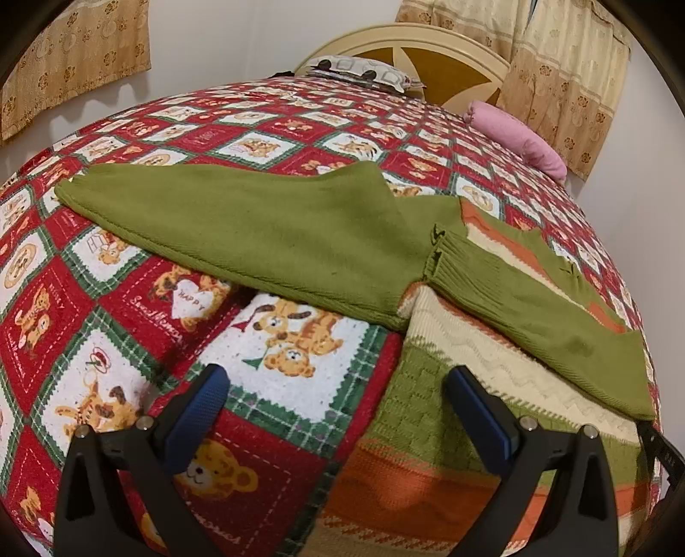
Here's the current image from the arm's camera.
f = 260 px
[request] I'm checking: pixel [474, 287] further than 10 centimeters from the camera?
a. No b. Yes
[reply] b
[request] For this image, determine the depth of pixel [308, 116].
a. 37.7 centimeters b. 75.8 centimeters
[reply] a
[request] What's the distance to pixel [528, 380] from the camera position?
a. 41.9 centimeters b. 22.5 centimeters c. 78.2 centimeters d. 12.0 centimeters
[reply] d
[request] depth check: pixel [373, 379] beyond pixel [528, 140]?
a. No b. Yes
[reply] a
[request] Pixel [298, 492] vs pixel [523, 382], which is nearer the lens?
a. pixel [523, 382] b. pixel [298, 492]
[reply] b
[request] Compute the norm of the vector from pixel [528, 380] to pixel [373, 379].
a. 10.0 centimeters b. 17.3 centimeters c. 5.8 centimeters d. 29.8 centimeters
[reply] a
